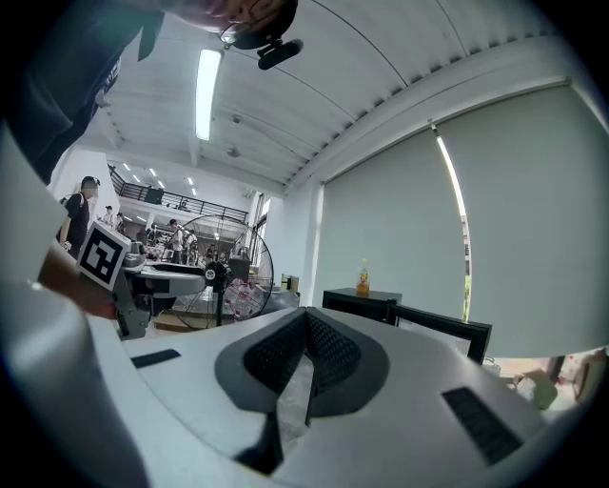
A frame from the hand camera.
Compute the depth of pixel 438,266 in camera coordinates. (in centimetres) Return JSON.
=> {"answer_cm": 91}
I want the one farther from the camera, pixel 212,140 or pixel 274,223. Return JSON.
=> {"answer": "pixel 274,223"}
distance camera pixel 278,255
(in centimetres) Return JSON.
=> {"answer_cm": 318}
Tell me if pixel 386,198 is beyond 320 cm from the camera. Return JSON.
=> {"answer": false}
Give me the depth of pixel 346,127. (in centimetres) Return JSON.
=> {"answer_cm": 168}
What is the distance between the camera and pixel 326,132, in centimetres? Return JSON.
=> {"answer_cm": 182}
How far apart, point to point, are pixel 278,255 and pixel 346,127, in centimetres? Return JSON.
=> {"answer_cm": 275}
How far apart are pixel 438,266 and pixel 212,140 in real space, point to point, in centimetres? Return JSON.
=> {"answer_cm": 363}
